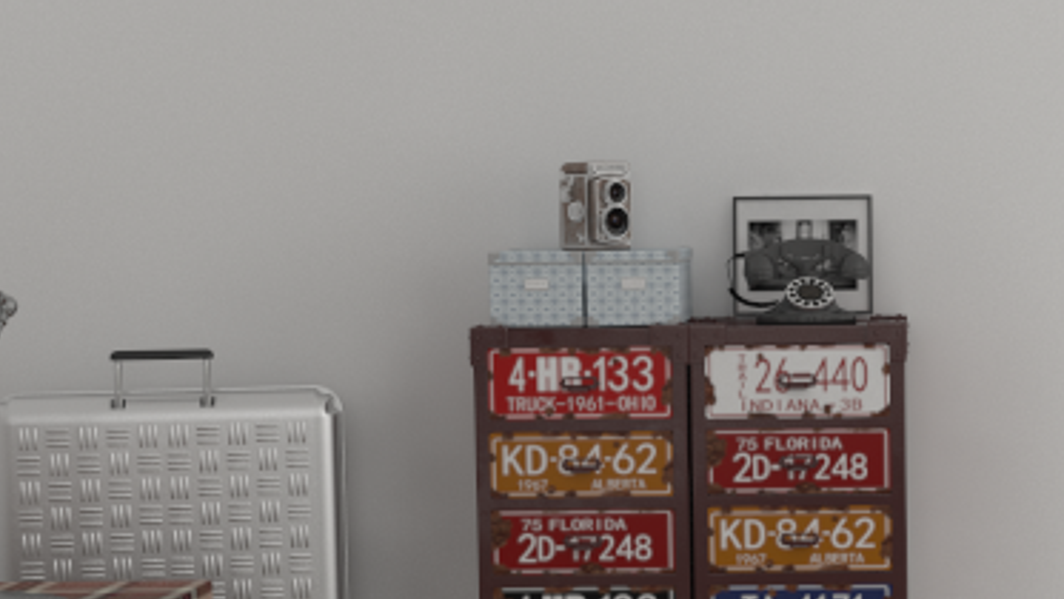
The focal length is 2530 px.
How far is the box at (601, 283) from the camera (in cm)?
449.8
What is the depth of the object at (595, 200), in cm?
449.1
